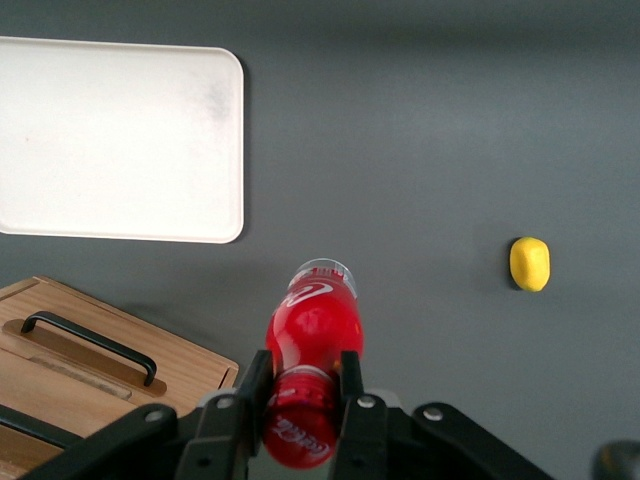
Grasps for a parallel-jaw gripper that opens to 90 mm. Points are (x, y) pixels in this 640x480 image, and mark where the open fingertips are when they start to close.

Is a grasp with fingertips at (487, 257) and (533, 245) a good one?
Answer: No

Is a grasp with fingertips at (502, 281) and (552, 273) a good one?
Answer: Yes

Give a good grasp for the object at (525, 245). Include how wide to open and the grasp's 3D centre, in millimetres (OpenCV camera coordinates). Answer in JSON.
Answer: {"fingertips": [[517, 289], [535, 233]], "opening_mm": 89, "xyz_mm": [301, 32, 572]}

